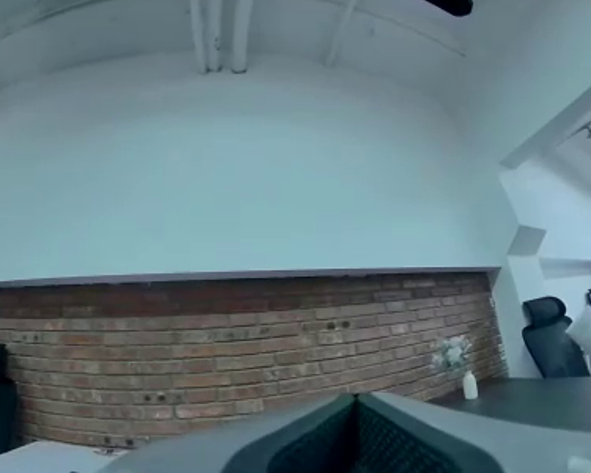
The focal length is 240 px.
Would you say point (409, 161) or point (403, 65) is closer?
point (409, 161)

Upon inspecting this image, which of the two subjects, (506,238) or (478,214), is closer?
(506,238)

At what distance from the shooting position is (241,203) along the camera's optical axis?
3.238 ft

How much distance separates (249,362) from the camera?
33.53 inches

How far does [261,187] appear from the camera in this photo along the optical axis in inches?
40.68

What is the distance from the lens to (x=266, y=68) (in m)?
1.46

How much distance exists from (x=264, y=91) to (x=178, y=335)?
133.5cm

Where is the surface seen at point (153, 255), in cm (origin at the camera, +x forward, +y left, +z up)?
(84.5, 52.9, -5.8)

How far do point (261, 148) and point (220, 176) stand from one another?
24.6 cm

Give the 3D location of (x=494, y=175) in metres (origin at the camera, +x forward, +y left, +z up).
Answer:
(1.186, -1.240, 0.443)

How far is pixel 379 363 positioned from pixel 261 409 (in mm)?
533

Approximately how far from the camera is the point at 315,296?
1.00m

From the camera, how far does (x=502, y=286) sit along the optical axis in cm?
106.5

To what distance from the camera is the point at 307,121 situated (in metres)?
1.27

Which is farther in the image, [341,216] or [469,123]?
[469,123]

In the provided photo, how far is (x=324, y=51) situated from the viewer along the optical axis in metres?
1.57

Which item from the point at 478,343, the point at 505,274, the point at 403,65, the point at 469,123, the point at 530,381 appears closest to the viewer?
the point at 530,381

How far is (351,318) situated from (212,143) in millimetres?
1023

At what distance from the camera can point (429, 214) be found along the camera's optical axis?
114.1cm

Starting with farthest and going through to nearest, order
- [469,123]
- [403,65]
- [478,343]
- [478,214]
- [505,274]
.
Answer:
[403,65] → [469,123] → [478,214] → [505,274] → [478,343]

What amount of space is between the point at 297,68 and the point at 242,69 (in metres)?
0.38

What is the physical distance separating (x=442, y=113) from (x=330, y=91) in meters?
1.02

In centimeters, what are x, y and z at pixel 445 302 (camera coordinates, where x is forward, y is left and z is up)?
(107.2, -80.0, -34.5)
